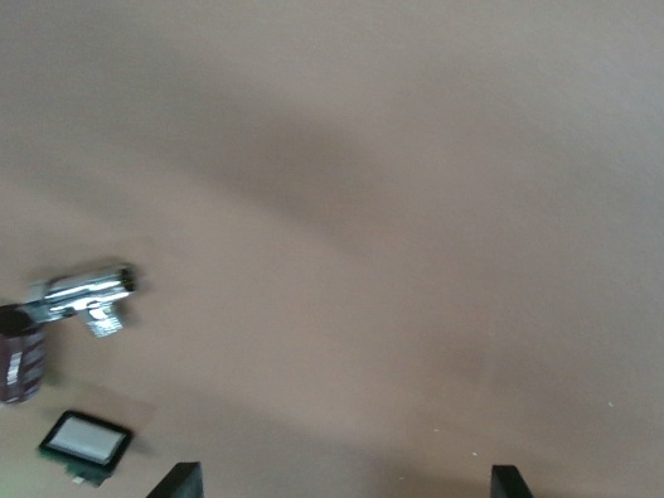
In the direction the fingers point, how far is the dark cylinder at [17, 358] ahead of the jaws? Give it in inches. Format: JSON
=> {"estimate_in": 5.1}
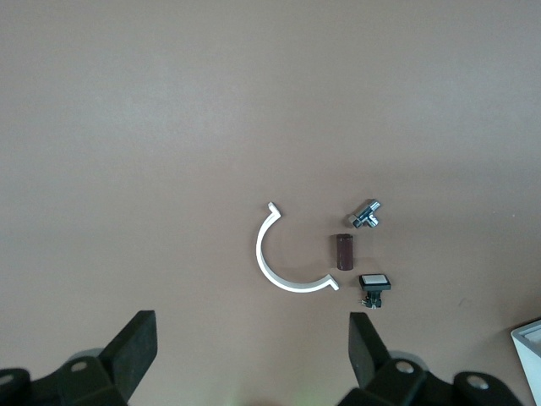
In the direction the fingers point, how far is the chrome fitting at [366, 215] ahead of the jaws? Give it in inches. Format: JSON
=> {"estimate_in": 16.3}
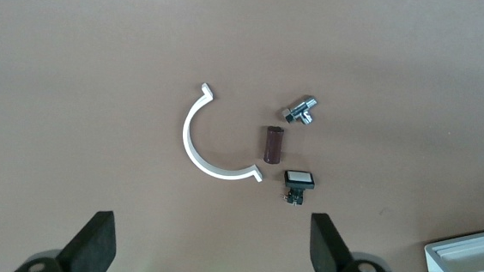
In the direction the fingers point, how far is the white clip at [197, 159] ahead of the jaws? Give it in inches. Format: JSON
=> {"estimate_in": 16.9}
